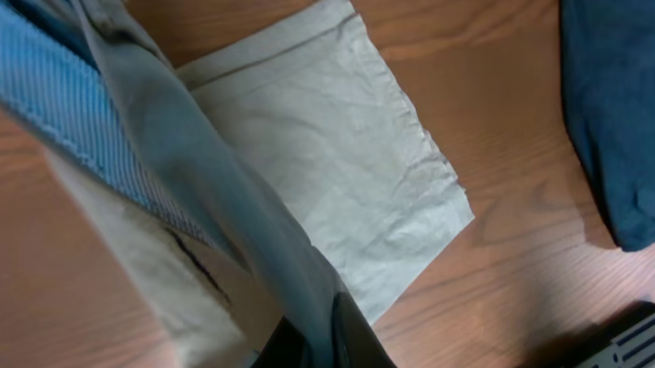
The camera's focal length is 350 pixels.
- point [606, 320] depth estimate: 44.9 cm
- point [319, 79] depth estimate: 35.6 cm
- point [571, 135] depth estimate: 43.8 cm
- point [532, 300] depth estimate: 41.8 cm
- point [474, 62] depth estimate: 40.8 cm
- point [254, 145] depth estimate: 33.6 cm
